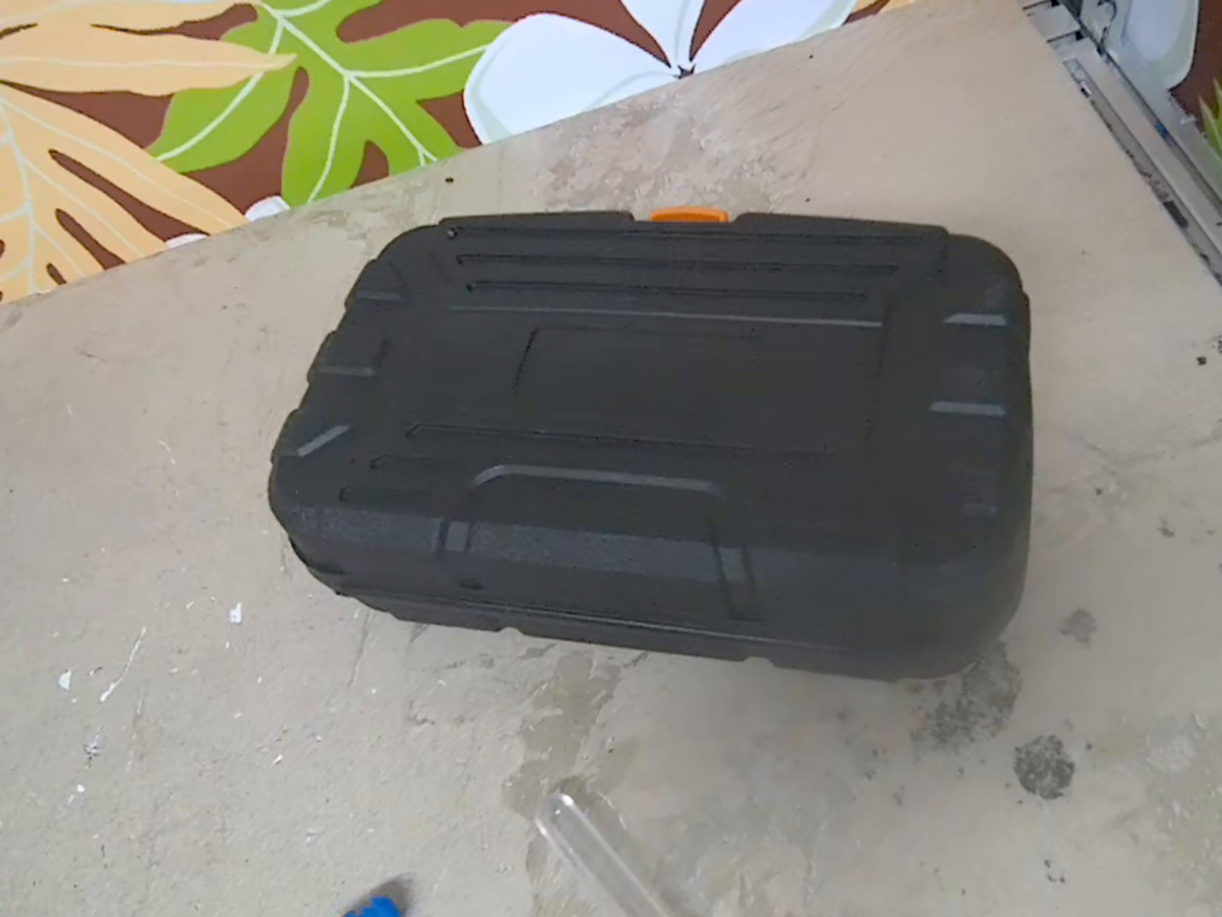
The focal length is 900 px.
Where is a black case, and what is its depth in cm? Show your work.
Location: (633, 433)
Edge pixels: (305, 394), (1031, 463)
Span in pixels = √((1031 − 305)² + (463 − 394)²) = 729 px
Real span ≈ 24.0 cm
Distance from the camera = focal length × real span ÷ span in pixels = 900 × 24.0 ÷ 729 = 29.6 cm
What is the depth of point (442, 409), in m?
0.298
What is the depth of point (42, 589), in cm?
38.1
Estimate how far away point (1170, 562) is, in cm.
30.7
